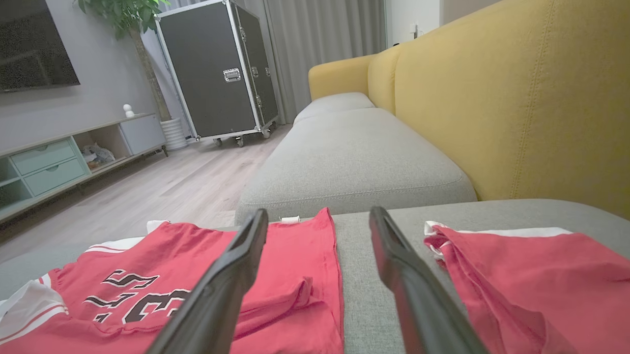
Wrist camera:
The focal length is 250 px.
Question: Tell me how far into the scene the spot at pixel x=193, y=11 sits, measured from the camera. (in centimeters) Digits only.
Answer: 226.3

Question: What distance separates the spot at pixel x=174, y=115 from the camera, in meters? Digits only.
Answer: 3.335

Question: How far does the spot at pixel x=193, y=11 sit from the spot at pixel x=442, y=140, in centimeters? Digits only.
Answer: 248.0

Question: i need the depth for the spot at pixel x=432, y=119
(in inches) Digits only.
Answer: 33.1

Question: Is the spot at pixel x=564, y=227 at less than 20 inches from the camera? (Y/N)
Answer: Y

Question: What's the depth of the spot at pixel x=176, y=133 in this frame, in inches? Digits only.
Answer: 121.8

